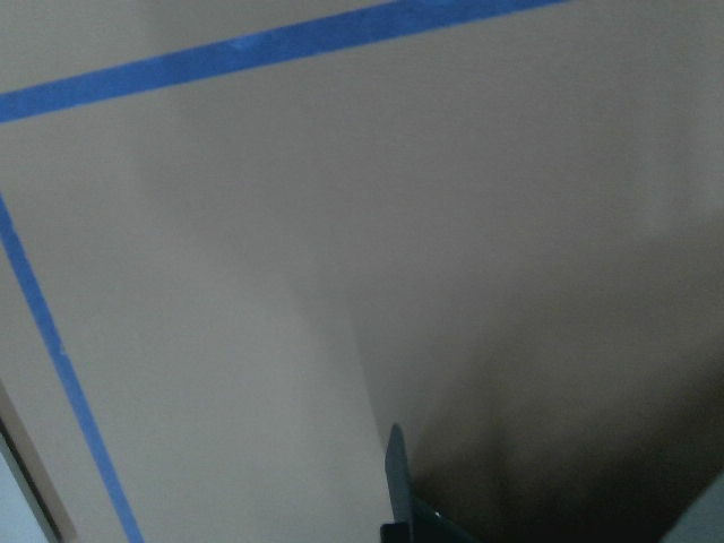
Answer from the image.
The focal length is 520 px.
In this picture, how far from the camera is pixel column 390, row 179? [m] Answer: 0.173 meters
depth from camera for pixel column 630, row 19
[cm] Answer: 14.3 centimeters
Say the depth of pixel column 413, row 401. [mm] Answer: 202 millimeters
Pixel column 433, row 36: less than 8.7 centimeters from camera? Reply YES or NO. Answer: NO
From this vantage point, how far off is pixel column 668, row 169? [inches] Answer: 6.1 inches
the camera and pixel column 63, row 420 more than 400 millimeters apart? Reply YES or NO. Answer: NO
